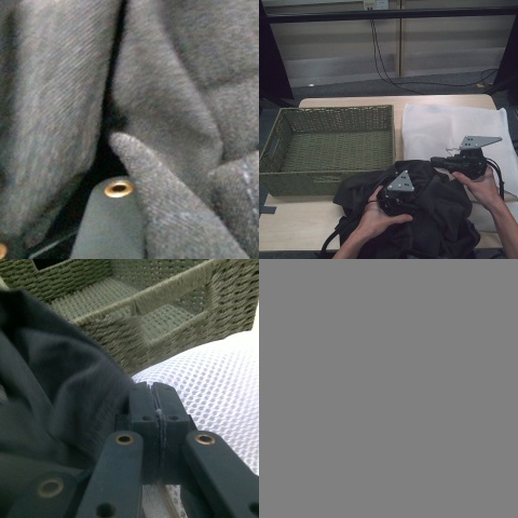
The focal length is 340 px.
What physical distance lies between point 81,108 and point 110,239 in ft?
0.111

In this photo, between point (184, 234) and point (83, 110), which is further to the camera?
point (83, 110)

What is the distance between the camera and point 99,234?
66 mm

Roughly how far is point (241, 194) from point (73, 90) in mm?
47

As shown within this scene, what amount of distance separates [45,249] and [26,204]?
20 mm

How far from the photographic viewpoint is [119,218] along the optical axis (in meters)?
0.070

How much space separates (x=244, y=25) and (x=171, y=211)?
0.050 metres

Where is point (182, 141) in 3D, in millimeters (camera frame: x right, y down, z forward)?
(14, 3, 85)

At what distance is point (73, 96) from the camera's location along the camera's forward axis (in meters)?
0.085

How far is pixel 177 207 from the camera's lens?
0.066 metres

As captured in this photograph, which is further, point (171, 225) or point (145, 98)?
point (145, 98)

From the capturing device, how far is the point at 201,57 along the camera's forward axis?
3.38 inches

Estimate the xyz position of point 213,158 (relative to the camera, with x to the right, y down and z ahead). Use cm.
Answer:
(2.1, 0.7, 8.2)

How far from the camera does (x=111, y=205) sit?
0.073 m

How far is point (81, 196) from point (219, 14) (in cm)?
6.0

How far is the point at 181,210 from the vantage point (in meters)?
0.065

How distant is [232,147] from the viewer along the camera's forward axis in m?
0.083

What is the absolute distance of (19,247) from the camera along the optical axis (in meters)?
0.069

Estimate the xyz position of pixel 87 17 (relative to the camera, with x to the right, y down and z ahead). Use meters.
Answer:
(-0.010, -0.027, 0.084)

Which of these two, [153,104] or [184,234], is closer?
[184,234]

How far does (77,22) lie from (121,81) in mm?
17
